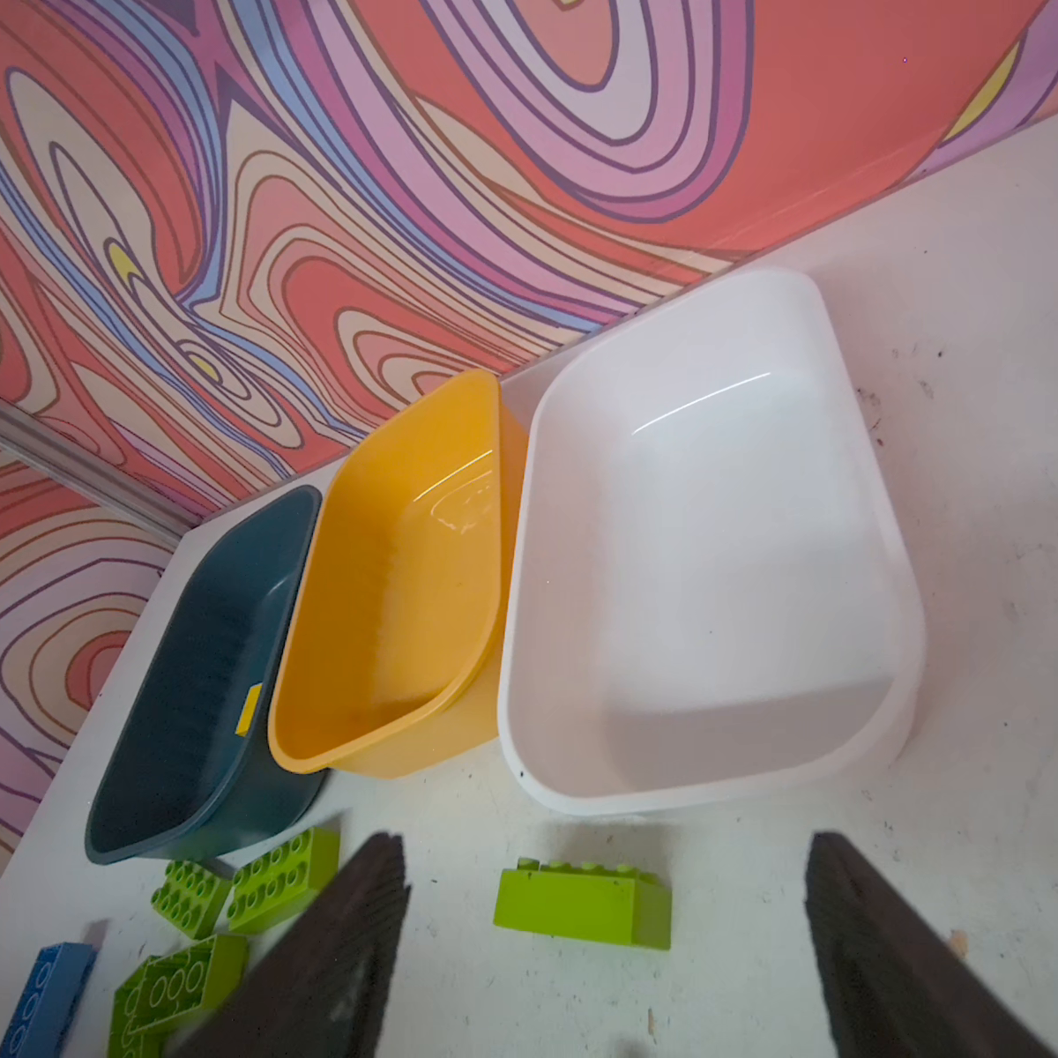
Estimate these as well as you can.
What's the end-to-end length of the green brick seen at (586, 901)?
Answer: 69 millimeters
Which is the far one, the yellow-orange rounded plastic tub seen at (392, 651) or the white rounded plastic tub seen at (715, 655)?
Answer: The yellow-orange rounded plastic tub
